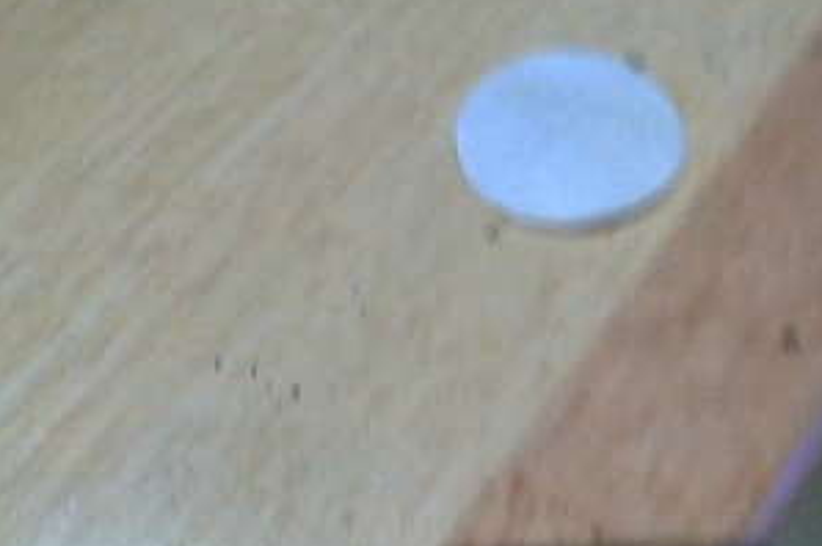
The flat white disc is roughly 2.5 cm across.
